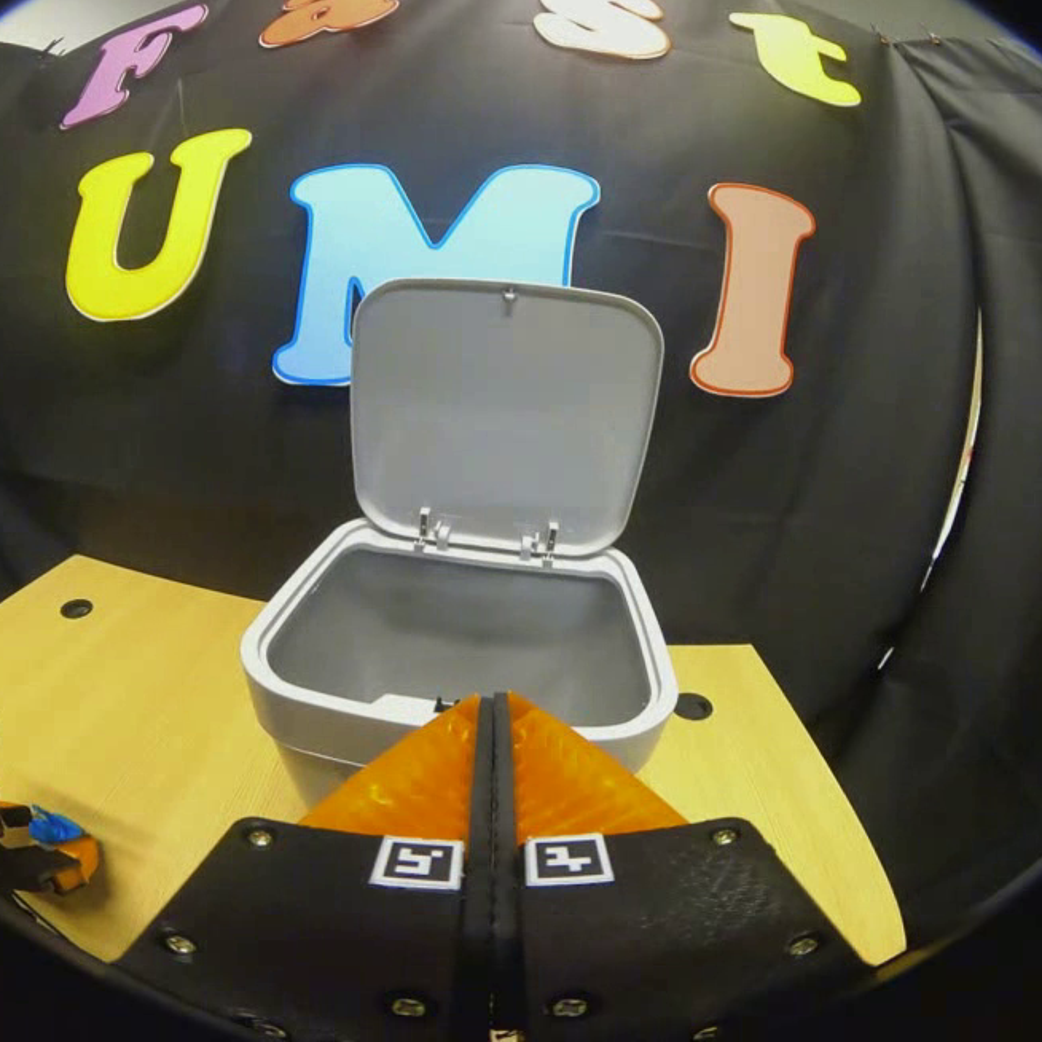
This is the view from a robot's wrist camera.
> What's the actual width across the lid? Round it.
19 cm
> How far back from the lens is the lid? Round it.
30 cm
